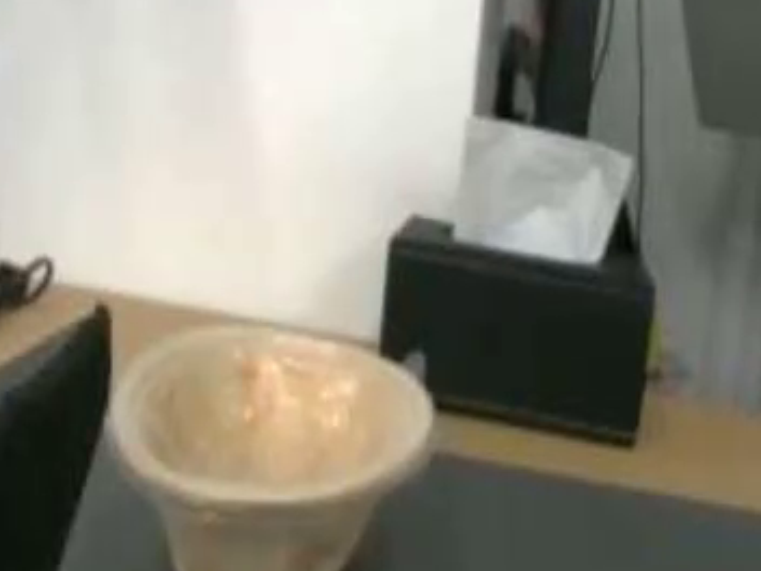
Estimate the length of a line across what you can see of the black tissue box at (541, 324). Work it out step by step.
Physical size ≈ 19.5 cm
Opposite edges: (383, 310), (650, 334)
Size in pixels = √((650 - 383)² + (334 - 310)²) = 268 px
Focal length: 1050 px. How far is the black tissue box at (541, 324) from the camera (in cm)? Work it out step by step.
Depth = focal length × physical size / size in pixels = 1050 × 19.5 / 268 = 76.4 cm
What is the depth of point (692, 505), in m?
0.681
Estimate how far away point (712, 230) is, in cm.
293.4
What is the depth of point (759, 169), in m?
2.889
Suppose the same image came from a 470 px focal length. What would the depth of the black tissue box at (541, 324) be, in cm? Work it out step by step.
Depth = focal length × physical size / size in pixels = 470 × 19.5 / 268 = 34.2 cm
